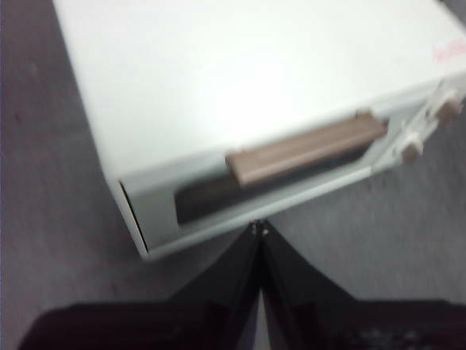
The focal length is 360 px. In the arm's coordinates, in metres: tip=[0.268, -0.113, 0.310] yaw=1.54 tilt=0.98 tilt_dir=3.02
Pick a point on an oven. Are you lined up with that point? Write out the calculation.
Oven: at (239, 56)
Going straight down, the gripper lands: below the picture
Error right in the picture: about -0.007 m
Error up in the picture: about 0.198 m
Picture right, in the arm's axes = (cos(yaw), sin(yaw)) = (cos(1.54), sin(1.54)) = (0.031, 1.000)
Picture up, in the arm's axes = (-sin(yaw), cos(yaw)) = (-1.000, 0.031)
Move = error right * picture right + error up * picture up = -0.007 * (0.031, 1.000) + 0.198 * (-1.000, 0.031) = (-0.198, -0.001) m
New position = tip + move = (0.268, -0.113) + (-0.198, -0.001) = (0.070, -0.114) m
Distance to move = sqrt((-0.198)^2 + (-0.001)^2) = 0.198 m
Lined up (within 0.02 m)? 0.198 >= 0.02, so no
